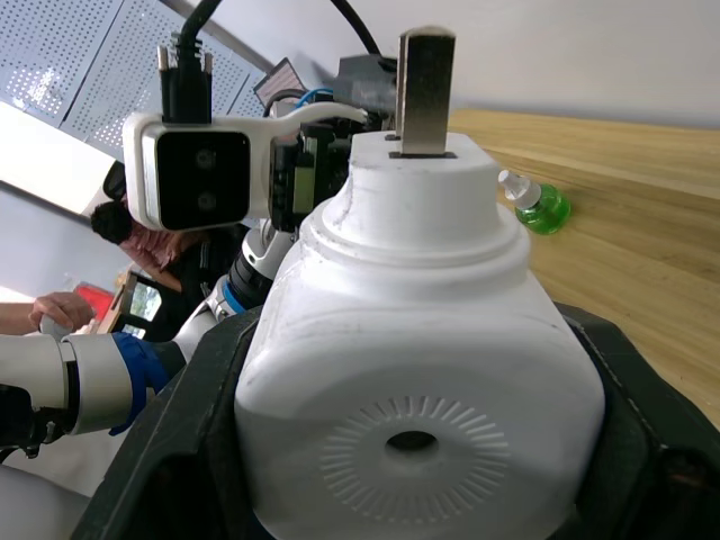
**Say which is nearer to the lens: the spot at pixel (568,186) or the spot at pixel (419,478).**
The spot at pixel (419,478).

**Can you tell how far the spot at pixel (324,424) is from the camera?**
64mm.

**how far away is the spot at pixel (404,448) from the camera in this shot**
71mm.

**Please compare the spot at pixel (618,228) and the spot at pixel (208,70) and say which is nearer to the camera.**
The spot at pixel (208,70).

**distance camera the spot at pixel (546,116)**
515mm.

